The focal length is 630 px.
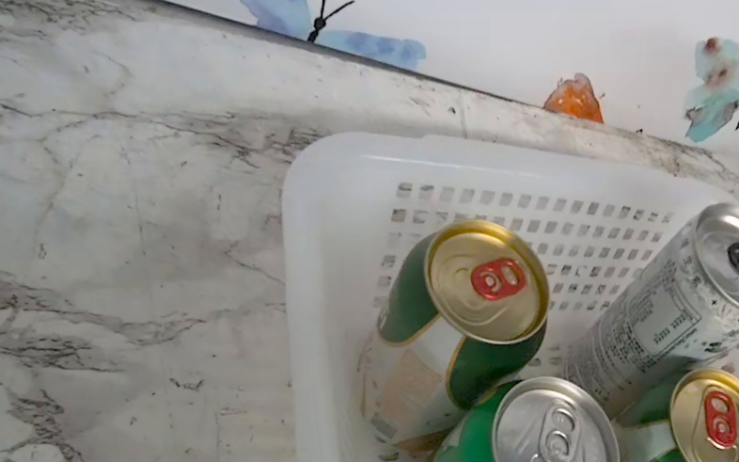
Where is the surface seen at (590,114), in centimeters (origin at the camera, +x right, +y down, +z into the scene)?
(18.7, -9.4, 52.9)

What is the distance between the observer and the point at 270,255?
1.253ft

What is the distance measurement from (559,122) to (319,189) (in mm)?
285

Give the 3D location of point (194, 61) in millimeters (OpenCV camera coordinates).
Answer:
(-96, -90, 450)

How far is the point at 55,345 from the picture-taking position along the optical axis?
334 millimetres

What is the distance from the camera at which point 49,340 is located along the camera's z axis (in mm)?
335

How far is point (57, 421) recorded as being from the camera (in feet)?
1.034

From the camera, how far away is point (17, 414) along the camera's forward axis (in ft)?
1.032

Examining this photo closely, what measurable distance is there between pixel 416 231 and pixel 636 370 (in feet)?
0.422

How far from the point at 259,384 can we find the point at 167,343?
0.148 feet

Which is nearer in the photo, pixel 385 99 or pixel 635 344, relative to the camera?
pixel 635 344

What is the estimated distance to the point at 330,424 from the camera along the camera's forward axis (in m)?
0.224

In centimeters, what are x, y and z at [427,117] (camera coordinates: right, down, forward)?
(4.5, -7.3, 47.2)

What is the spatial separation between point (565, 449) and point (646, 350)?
0.090m

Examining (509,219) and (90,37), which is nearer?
(509,219)

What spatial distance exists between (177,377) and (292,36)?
0.247 meters

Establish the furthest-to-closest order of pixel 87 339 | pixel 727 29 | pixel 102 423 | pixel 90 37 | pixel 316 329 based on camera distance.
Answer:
1. pixel 727 29
2. pixel 90 37
3. pixel 87 339
4. pixel 102 423
5. pixel 316 329

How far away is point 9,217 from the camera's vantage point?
0.367 metres

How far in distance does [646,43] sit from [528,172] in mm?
241

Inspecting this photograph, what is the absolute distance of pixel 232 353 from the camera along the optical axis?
1.133 ft

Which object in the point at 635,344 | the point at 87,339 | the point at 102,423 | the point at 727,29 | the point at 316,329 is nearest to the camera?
the point at 316,329

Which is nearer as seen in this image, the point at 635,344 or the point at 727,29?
the point at 635,344

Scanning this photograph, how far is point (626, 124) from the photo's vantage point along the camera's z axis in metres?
0.533
